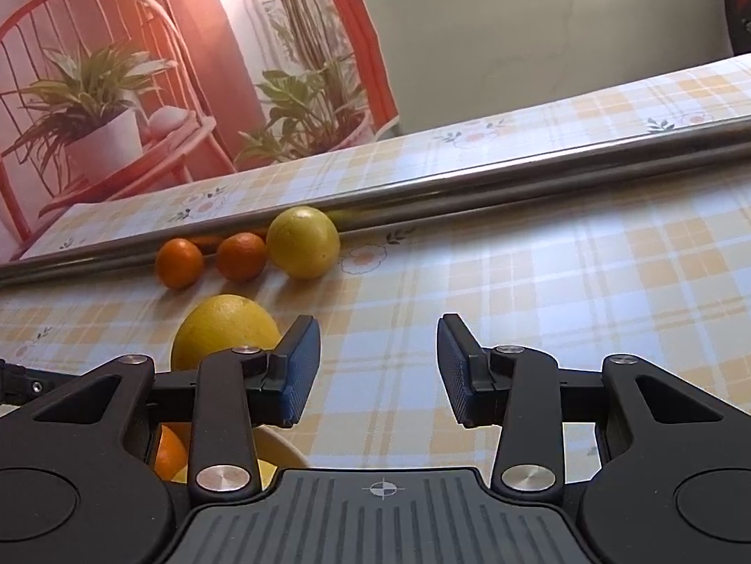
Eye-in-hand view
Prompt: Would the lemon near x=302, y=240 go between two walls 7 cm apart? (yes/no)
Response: yes

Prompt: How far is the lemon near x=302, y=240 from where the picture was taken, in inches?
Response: 12.5 in

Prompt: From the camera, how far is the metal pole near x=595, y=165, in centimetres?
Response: 30.5 cm

